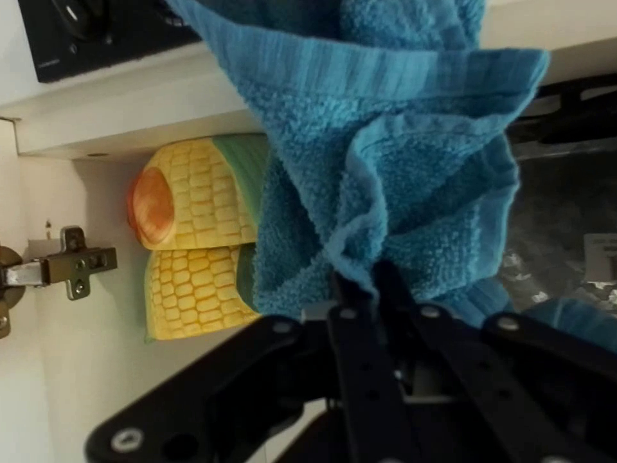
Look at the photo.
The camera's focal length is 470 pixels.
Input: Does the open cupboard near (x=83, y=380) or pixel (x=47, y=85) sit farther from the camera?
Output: open cupboard near (x=83, y=380)
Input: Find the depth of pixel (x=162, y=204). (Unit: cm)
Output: 27.7
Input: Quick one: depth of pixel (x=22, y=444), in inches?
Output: 10.5
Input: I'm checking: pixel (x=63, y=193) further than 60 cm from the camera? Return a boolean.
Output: false
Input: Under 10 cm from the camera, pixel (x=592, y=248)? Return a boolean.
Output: false
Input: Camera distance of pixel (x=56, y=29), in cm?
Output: 21.3
